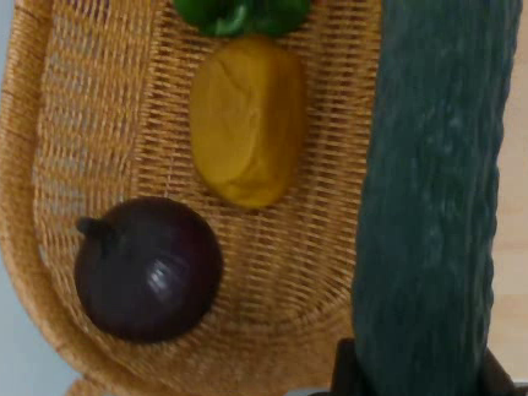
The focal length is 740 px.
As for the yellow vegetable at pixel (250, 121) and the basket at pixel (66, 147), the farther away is the basket.
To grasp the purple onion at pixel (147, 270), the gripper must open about 7.7 cm.
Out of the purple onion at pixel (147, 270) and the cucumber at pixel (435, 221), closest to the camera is the cucumber.
